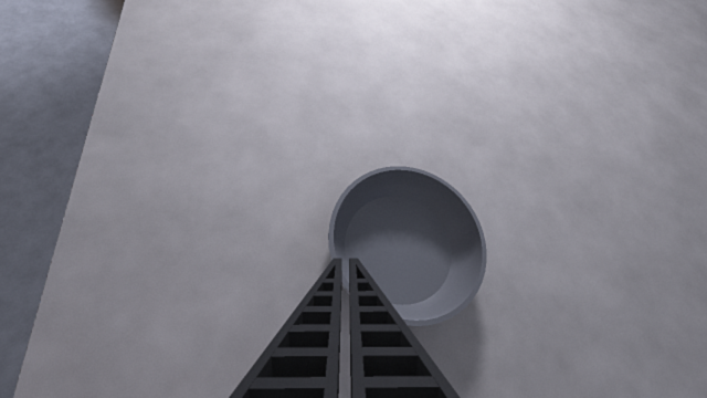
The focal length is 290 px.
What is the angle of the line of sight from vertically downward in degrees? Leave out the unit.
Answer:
26
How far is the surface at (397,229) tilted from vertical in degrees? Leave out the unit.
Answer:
90
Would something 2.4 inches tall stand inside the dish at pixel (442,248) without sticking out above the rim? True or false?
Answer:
false
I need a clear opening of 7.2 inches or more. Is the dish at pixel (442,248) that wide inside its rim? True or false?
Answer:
false
